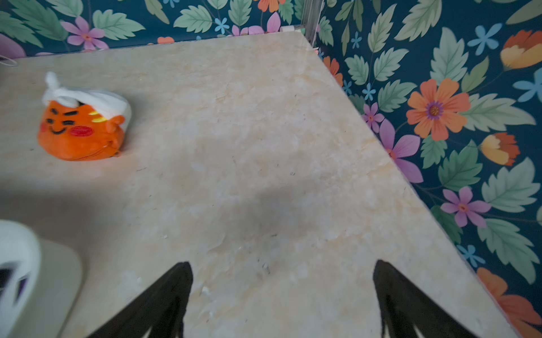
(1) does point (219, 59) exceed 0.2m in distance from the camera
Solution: Yes.
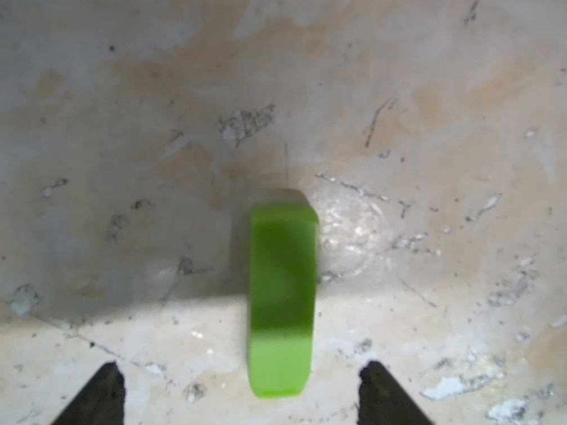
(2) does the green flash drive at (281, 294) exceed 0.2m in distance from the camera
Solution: No.
